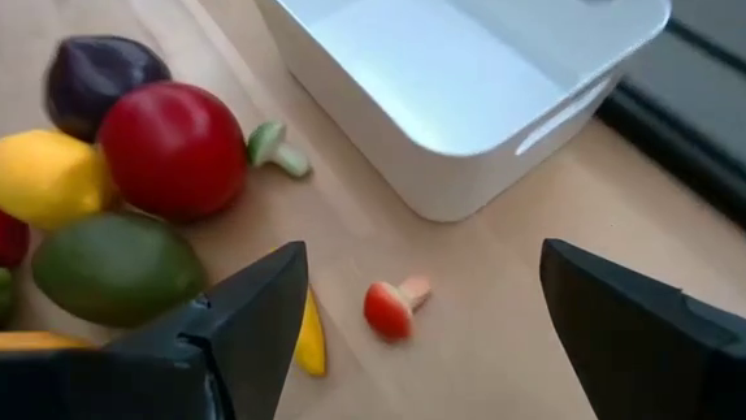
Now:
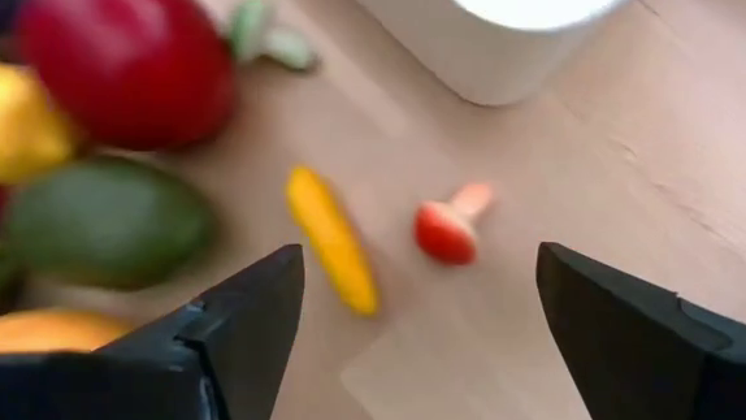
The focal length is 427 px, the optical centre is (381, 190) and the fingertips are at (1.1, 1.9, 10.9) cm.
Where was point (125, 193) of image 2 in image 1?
[144, 238]
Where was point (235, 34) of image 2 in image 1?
[254, 144]
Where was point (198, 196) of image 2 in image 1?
[196, 256]
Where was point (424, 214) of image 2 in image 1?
[375, 291]
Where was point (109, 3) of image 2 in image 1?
[174, 107]
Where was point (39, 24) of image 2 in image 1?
[118, 115]
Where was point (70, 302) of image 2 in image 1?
[56, 330]
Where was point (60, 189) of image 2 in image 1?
[90, 228]
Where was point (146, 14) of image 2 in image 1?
[198, 118]
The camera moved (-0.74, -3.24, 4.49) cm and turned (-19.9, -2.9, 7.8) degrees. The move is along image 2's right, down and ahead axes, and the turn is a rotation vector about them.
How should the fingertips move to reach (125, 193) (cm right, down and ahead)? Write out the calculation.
Match in image 1: (144, 238)
Lens distortion: small
Corrected for the turn = (144, 238) rotated by (19.9, 2.9, -7.8) degrees = (168, 119)
Parallax in y = 119 − 193 = -74 px
Pixels from centre = 119 − 190 = -71 px
Depth = (focal length × move down − pixels from centre × move ahead) ÷ parallax = (427 × (-3.24) − (-71) × 4.49) ÷ (-74) = (-1383.48 − (-318.79)) ÷ (-74) = -1064.69 ÷ (-74) = 14.4 cm
Right of the camera = (x − centre x) × depth ÷ focal length = (125 − 381) × 14.4 ÷ 427 = -8.6 cm
Down from the camera = (y − centre y) × depth ÷ focal length = (193 − 190) × 14.4 ÷ 427 = 0.1 cm
Offset = (right, down, depth) − fingertips = (-8.6, 0.1, 14.4) − (1.1, 1.9, 10.9) = (-9.7, -1.8, 3.5) cm
If I closed now, would that point be between the fingertips? no
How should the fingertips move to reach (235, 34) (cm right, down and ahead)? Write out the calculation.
Match in image 1: (254, 144)
Lens distortion: small
Corrected for the turn = (254, 144) rotated by (19.9, 2.9, -7.8) degrees = (250, 3)
Parallax in y = 3 − 34 = -31 px
Pixels from centre = 3 − 190 = -187 px
Depth = (focal length × move down − pixels from centre × move ahead) ÷ parallax = (427 × (-3.24) − (-187) × 4.49) ÷ (-31) = (-1383.48 − (-839.63)) ÷ (-31) = -543.85 ÷ (-31) = 17.5 cm
Right of the camera = (x − centre x) × depth ÷ focal length = (235 − 381) × 17.5 ÷ 427 = -6.0 cm
Down from the camera = (y − centre y) × depth ÷ focal length = (34 − 190) × 17.5 ÷ 427 = -6.4 cm
Offset = (right, down, depth) − fingertips = (-6.0, -6.4, 17.5) − (1.1, 1.9, 10.9) = (-7.1, -8.3, 6.6) cm
If I closed now, would that point be between the fingertips? no
